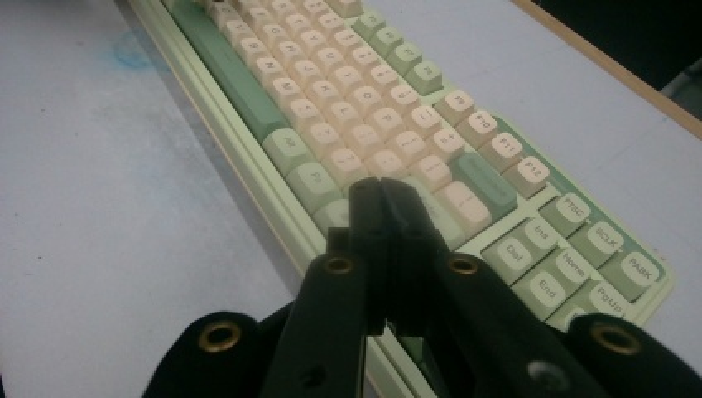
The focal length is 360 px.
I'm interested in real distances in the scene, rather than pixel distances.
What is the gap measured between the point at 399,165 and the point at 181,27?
0.513ft

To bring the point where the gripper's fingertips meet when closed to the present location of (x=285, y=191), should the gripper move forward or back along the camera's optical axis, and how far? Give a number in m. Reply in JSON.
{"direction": "forward", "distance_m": 0.051}

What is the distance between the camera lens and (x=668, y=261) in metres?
0.230

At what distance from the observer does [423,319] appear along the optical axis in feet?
0.265

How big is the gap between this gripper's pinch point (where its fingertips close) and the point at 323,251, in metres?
0.042

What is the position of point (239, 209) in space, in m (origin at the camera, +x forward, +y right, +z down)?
(0.177, -0.054, 0.005)

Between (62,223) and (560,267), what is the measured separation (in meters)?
0.217

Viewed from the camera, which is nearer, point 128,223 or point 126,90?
point 128,223

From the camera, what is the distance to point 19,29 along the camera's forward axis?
21.1 cm

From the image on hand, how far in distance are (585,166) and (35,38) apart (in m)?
0.370

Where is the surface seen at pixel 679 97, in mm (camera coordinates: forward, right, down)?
(1277, 1176, -363)

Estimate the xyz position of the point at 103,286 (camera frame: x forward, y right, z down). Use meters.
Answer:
(0.143, -0.098, 0.035)

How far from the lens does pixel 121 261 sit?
5.89 inches

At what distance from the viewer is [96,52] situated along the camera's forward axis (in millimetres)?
216

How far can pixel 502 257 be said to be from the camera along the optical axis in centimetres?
15.9

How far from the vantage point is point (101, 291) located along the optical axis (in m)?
0.141

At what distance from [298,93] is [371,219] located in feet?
0.403

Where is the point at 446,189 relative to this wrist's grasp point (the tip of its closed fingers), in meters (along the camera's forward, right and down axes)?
(0.061, 0.037, -0.011)

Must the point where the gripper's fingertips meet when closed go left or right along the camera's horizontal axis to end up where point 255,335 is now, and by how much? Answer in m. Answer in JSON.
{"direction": "left", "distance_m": 0.024}

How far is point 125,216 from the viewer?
0.161 meters

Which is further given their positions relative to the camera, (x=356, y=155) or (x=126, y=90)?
(x=126, y=90)

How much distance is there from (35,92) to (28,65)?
0.074 ft

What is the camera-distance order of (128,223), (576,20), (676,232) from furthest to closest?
(576,20) > (676,232) > (128,223)

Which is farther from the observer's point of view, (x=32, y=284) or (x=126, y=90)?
(x=126, y=90)

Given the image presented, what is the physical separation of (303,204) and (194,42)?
0.124 m

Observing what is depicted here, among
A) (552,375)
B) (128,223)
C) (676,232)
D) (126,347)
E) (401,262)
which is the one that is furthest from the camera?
(676,232)

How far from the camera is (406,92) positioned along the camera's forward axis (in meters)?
0.205
